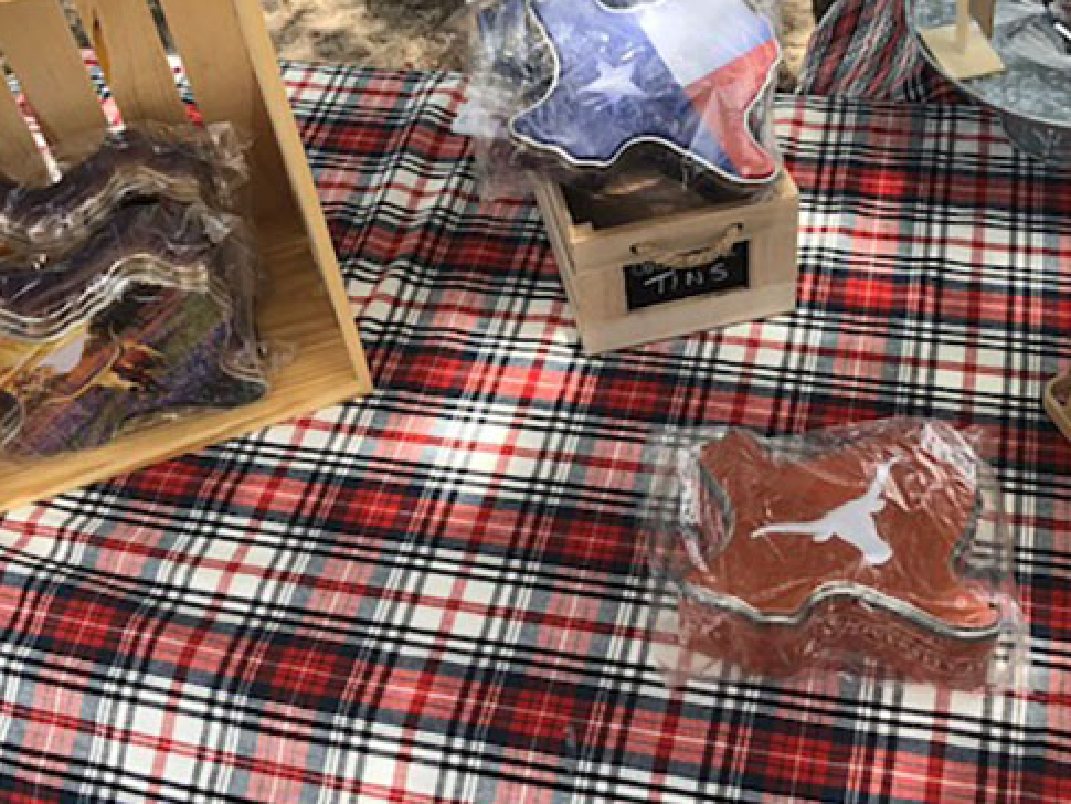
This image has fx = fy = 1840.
The wooden crate near x=672, y=266 is how far from the camera? In meters, please. A rough figure will do.
=> Its depth is about 1.3 m.
Estimate the distance between the camera and point x=197, y=80. In meters, please. A rough figure will do.
=> Around 1.4 m.
At what distance from the camera does point x=882, y=323 appear? In meters, please. A rough figure will do.
=> Around 1.4 m.
